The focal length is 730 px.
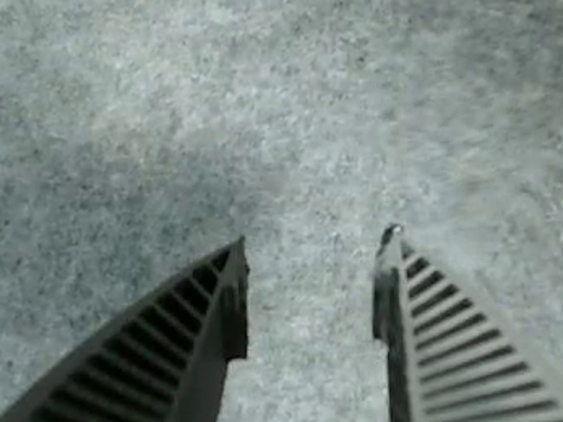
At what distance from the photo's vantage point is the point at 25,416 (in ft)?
0.292

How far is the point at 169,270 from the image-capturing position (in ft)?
0.658

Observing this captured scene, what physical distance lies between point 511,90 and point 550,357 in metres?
0.067

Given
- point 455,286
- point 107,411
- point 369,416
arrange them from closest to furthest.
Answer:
point 107,411 < point 455,286 < point 369,416

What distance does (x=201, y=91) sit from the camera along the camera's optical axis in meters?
0.207

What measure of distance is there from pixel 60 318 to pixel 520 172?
0.423ft

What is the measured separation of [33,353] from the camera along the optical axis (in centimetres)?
20.5

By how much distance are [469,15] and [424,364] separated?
12.5 cm

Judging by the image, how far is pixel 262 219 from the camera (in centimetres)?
19.7

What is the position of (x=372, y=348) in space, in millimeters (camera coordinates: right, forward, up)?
(23, 186, -34)

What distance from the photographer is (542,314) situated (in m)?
0.180

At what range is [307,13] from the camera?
20.5cm

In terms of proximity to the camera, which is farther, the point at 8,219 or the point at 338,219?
the point at 8,219

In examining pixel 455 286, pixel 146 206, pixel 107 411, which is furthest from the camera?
pixel 146 206

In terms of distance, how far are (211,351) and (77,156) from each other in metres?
0.114

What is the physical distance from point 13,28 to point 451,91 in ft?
0.441

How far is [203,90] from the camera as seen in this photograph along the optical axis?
0.207 meters

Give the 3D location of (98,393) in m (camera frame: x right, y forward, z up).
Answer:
(-0.023, 0.096, -0.023)

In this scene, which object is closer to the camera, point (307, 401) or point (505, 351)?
point (505, 351)

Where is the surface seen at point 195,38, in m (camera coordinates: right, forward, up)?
(-0.025, 0.211, 0.050)

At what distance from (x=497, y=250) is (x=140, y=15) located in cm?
12.2

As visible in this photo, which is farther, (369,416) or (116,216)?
(116,216)

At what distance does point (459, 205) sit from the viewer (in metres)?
0.188
